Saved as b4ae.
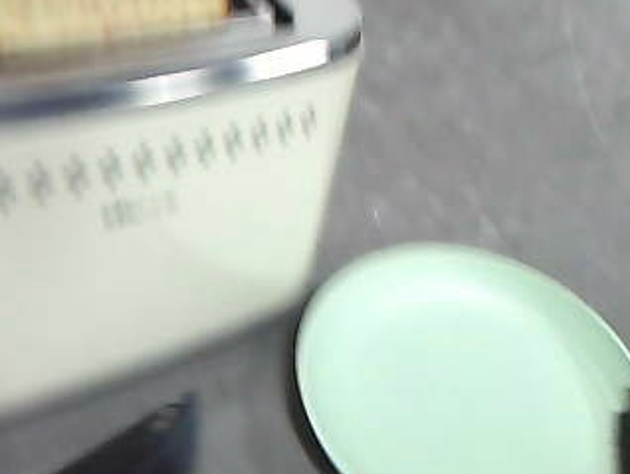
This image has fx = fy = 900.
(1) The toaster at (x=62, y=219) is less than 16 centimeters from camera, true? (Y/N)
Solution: N.
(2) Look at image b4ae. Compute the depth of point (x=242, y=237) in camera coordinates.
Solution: That's 43.7 centimeters.
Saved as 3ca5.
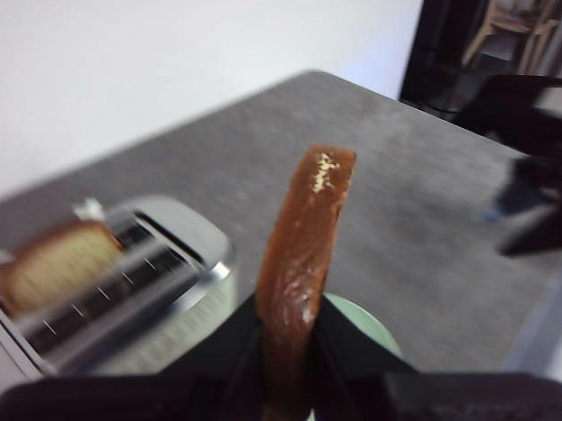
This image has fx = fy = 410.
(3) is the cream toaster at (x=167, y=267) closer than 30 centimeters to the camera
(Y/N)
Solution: N.
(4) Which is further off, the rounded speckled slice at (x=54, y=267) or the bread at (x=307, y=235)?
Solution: The rounded speckled slice, it's more distant.
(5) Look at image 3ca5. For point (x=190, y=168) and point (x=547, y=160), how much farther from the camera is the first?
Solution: 43.5 centimeters behind.
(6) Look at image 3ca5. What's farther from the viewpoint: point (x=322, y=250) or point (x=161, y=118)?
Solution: Point (x=161, y=118) lies farther out.
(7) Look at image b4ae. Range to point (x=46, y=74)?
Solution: Its depth is about 34.5 centimeters.
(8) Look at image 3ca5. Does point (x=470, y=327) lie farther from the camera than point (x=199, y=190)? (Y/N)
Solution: N.
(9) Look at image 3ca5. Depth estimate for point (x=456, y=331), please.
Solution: Approximately 57.0 centimeters.
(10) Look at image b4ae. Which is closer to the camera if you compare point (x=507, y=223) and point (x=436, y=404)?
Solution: Point (x=436, y=404) is in front.
